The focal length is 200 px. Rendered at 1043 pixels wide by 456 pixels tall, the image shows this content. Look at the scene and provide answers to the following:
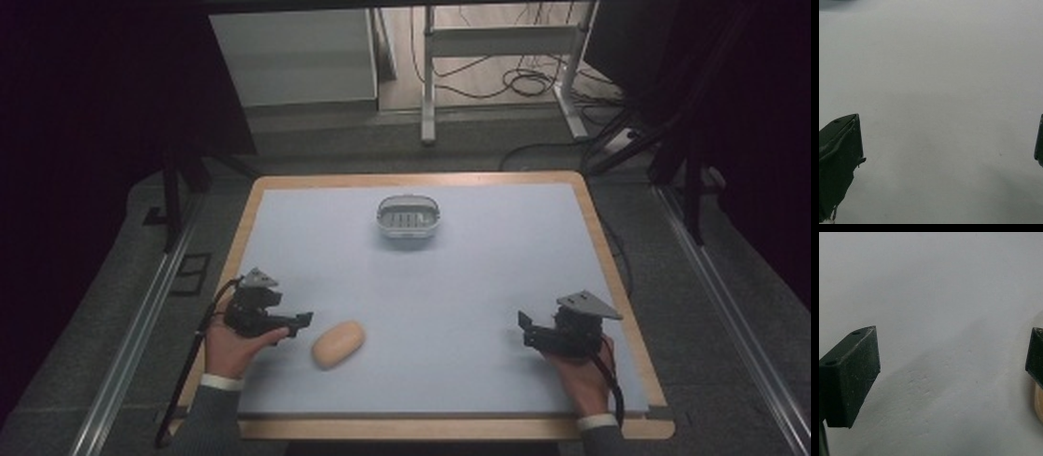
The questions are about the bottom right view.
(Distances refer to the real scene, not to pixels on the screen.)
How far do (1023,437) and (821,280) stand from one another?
18.1 cm

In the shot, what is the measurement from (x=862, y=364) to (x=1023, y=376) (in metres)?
0.109

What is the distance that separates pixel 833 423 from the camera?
0.250 ft

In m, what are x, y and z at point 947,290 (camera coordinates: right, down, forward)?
(0.013, -0.044, 0.164)

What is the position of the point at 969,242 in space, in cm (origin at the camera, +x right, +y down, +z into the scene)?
(3.6, -9.4, 18.6)

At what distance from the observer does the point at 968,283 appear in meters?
0.168

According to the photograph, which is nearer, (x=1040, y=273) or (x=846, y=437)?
(x=846, y=437)

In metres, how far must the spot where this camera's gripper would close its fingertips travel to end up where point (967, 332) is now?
0.047

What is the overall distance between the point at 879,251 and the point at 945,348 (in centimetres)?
10.2

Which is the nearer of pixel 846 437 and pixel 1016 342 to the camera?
pixel 846 437

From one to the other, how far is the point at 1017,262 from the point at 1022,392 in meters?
0.118

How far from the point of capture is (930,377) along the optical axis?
0.446 feet

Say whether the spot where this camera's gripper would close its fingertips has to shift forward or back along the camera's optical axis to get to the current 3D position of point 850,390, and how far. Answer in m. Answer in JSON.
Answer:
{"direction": "back", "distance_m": 0.029}

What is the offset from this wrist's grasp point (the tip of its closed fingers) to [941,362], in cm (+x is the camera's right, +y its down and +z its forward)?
(-0.2, 1.7, 3.3)

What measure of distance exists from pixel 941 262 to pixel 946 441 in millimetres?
140

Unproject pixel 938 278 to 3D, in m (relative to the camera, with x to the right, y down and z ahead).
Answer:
(0.006, -0.055, 0.168)

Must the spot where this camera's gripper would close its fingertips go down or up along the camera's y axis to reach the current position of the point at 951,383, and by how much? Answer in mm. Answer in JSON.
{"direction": "down", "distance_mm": 31}

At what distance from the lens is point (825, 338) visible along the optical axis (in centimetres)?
14.1

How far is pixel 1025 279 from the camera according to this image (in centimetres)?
17.4

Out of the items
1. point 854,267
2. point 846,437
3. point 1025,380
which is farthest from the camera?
point 854,267

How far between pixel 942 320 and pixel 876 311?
0.050 m

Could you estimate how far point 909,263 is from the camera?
6.76 inches

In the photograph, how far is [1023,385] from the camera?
0.138 m

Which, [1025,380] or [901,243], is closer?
[1025,380]

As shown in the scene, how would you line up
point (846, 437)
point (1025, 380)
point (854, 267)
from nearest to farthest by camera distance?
point (846, 437)
point (1025, 380)
point (854, 267)

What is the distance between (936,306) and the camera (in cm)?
15.7

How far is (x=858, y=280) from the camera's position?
0.161m
